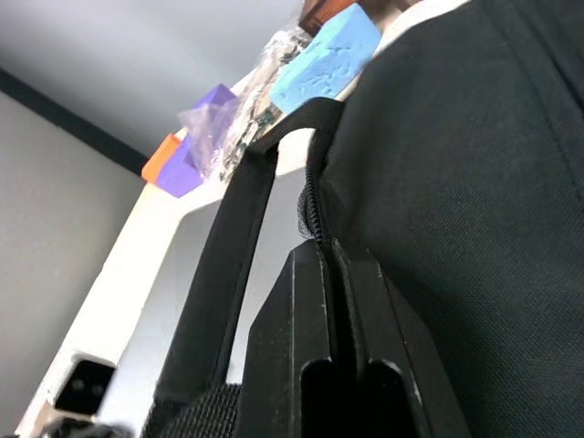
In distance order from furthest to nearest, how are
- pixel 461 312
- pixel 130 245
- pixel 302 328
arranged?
pixel 130 245, pixel 461 312, pixel 302 328

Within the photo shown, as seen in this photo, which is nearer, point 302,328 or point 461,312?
point 302,328

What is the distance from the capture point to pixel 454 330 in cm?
8.3

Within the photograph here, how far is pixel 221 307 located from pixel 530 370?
0.242 ft

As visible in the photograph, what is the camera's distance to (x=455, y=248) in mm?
93

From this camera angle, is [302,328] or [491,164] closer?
[302,328]

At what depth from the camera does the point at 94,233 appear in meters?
0.79

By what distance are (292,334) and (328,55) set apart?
39.0 cm

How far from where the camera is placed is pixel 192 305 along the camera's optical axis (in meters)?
0.10

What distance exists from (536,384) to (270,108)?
493 millimetres

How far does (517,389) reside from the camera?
0.07 meters

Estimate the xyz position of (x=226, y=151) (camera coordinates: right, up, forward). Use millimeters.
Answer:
(-101, 103, 562)

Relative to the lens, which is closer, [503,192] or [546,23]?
[503,192]

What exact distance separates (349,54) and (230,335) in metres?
0.38

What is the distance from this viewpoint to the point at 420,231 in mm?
101

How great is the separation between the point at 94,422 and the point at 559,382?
318 mm

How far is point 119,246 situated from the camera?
0.78 meters

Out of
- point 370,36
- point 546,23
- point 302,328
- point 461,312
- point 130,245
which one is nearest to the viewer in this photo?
point 302,328

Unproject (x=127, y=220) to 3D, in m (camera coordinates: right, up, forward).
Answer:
(-0.396, -0.006, 0.861)

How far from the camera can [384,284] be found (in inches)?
2.83

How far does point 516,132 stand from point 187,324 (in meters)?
0.11

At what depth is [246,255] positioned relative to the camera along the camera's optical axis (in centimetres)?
11.3

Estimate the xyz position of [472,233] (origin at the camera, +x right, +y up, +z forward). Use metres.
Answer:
(0.047, -0.004, 0.093)
